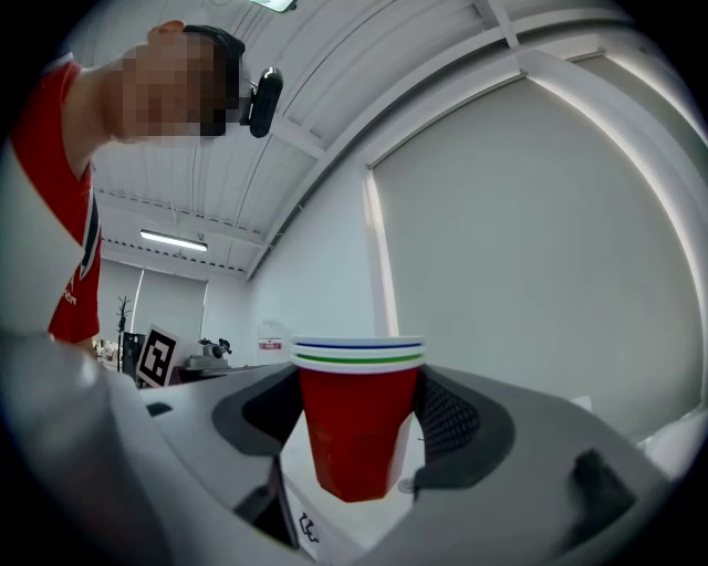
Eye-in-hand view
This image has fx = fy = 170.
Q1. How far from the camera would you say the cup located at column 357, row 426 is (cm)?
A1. I'd estimate 6.2cm.

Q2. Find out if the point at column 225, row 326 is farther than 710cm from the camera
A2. no

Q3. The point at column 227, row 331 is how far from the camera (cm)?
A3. Somewhere near 303.4cm.

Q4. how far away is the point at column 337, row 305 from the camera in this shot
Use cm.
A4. Estimated at 101.0cm.

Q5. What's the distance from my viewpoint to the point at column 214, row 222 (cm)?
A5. Around 198.4cm.

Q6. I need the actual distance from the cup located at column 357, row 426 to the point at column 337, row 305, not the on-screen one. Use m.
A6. Close to 0.957m.

